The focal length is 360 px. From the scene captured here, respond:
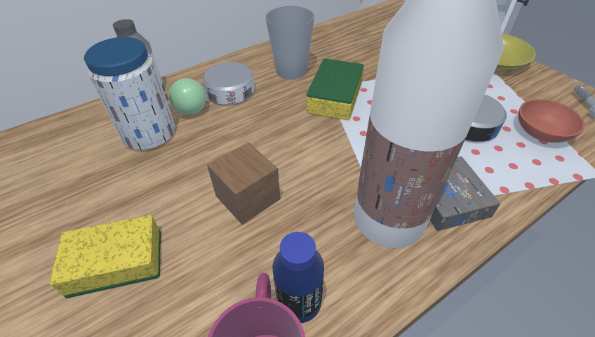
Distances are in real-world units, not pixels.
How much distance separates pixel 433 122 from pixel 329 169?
0.766ft

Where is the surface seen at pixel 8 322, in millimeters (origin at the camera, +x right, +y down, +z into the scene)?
(-292, 156, 366)

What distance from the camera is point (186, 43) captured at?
799 mm

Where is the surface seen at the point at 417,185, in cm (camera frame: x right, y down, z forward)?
(11.1, 1.6, 33.6)

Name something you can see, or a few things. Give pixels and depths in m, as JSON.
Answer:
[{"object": "sponge", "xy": [335, 89], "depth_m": 0.565}, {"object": "bolt", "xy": [586, 98], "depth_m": 0.577}, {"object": "can", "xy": [229, 83], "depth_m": 0.589}, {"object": "cup", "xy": [290, 39], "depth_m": 0.588}]

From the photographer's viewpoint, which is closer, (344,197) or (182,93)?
(344,197)

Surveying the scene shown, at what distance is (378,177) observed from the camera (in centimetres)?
35.1

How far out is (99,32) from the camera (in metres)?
0.687

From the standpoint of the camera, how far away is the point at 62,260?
1.227 ft

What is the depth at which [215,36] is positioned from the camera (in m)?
0.828

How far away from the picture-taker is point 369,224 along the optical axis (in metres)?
0.407

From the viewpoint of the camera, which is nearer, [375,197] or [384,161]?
[384,161]

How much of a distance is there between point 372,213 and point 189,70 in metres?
0.468

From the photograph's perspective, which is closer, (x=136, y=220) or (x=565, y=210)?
(x=136, y=220)

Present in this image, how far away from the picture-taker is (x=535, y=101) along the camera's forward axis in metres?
0.554

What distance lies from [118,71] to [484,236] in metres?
0.479

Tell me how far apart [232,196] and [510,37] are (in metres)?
0.629

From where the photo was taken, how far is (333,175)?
1.626ft
